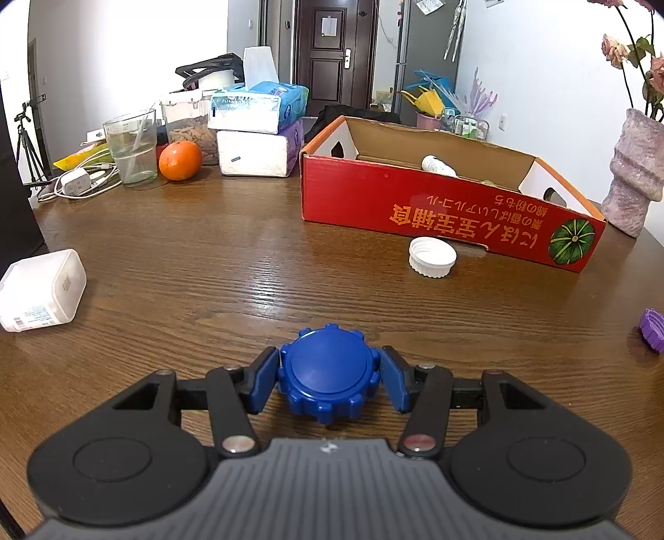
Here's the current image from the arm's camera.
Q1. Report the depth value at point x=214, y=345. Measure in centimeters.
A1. 18.5 centimeters

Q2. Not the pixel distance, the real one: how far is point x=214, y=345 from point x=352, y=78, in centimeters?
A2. 465.7 centimeters

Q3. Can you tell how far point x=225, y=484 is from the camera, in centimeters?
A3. 4.5 centimeters

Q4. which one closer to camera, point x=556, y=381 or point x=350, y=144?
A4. Point x=556, y=381

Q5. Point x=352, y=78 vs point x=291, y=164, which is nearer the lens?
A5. Point x=291, y=164

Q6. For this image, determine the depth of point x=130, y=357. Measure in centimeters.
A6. 17.0 centimeters

